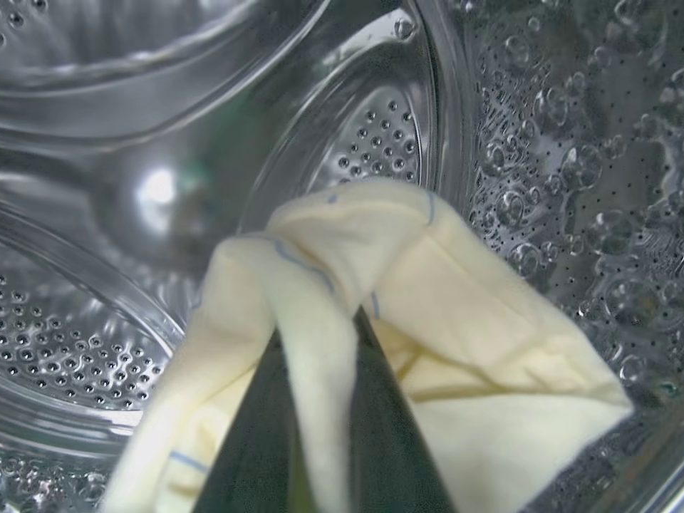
What depth does the camera see point <75, 192> at?
9.5in
Need depth of point <236, 162> from the camera.
10.4in
So is point <122, 256> further from the camera than 5in, would you say? (Y/N)
Y
Is it point <137, 238> or point <492, 189> that's farther from the camera?
point <492, 189>
Depth estimate for point <184, 218>, please.
10.5in
What's the distance from my viewpoint to point <185, 229>?
10.6in
how far is point <75, 192> from point <184, 218> in real life
3.1in
